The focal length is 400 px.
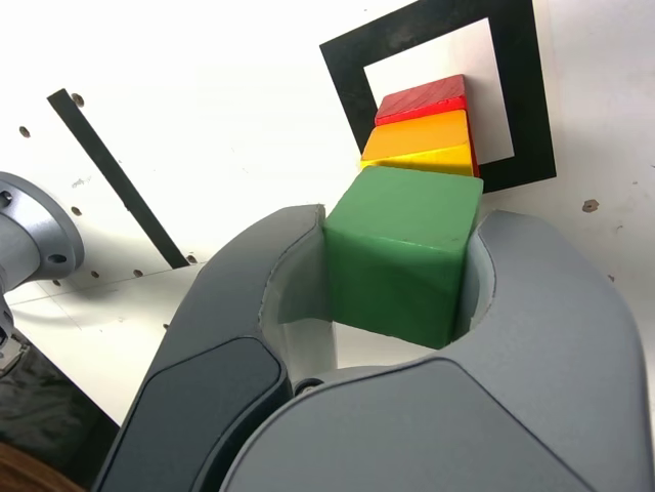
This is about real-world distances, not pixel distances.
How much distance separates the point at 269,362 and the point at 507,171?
194mm

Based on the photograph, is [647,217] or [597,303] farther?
[647,217]

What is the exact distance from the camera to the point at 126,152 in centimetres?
27.8

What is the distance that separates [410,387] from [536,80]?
0.187 metres

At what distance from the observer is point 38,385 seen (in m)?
0.717

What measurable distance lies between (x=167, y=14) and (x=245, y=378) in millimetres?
222

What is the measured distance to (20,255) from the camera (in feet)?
1.041

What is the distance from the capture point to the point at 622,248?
0.744ft

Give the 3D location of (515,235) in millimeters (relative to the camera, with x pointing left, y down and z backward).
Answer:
(-44, -3, -92)

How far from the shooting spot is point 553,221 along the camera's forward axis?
22.8cm

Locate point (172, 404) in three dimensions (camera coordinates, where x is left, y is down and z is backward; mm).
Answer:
(26, 27, -67)

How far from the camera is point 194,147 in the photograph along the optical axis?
0.856 ft

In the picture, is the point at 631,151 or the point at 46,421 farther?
the point at 46,421

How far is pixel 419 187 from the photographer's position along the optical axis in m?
0.122

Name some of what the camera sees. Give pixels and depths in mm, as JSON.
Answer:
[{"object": "red cube", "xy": [426, 100], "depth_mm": 177}, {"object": "green cube", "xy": [405, 252], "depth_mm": 104}, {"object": "yellow cube", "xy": [426, 141], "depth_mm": 146}]

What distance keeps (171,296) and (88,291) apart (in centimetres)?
9.8

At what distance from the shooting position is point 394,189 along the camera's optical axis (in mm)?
123

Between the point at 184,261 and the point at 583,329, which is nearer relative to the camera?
the point at 583,329
